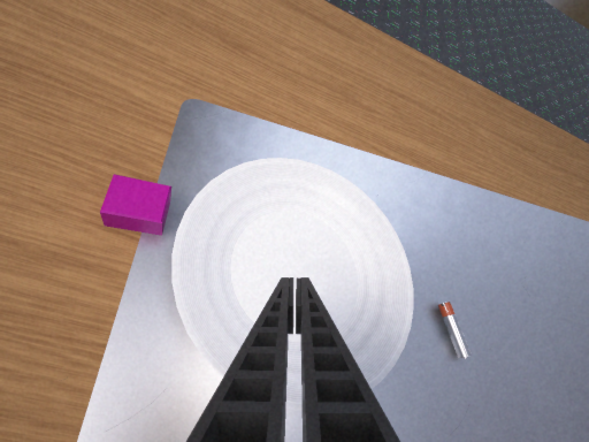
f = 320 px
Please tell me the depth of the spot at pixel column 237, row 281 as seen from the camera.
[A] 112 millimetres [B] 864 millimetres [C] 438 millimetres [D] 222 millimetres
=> [D] 222 millimetres
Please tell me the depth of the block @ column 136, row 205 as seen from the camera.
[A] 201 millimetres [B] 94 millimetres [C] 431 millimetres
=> [A] 201 millimetres
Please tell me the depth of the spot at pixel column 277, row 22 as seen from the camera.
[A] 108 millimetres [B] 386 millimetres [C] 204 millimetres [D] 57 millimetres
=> [B] 386 millimetres
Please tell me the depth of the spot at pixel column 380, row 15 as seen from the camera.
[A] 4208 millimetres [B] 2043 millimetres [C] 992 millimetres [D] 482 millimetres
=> [B] 2043 millimetres
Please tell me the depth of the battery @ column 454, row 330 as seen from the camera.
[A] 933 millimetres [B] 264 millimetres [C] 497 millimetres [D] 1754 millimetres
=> [B] 264 millimetres
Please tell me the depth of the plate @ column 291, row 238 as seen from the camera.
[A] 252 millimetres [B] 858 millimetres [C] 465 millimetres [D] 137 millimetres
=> [A] 252 millimetres
